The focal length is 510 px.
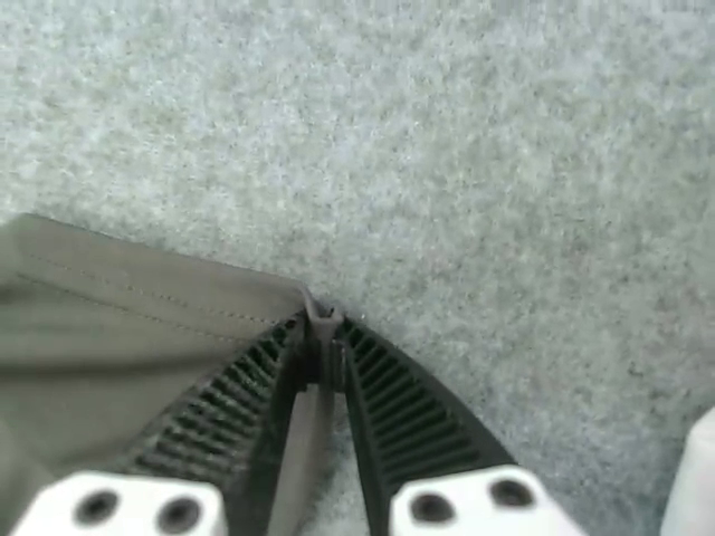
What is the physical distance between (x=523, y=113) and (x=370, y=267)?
0.06m

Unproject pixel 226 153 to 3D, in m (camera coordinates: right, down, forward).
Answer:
(-0.035, -0.030, 0.142)

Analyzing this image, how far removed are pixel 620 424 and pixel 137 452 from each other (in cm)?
11.7

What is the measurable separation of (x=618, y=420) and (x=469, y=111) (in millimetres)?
90

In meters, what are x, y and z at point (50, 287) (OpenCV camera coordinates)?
(-0.086, 0.007, 0.145)

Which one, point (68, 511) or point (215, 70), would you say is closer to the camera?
point (68, 511)

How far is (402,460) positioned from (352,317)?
59 mm

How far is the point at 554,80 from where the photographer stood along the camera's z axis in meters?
0.13

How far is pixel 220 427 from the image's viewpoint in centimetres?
9.0

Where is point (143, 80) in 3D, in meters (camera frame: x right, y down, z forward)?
(-0.058, -0.051, 0.143)

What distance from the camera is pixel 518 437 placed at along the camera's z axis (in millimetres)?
137

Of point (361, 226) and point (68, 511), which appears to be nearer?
point (68, 511)

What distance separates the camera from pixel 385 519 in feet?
0.26

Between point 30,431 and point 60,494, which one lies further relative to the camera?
point 30,431

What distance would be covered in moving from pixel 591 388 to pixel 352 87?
0.10m

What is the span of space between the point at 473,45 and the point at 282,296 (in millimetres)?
83

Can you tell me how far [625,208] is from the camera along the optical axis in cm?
13.0

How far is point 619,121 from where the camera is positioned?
129mm

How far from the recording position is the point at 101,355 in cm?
14.3

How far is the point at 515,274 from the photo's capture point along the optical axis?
0.441 ft

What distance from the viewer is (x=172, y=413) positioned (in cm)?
9.2
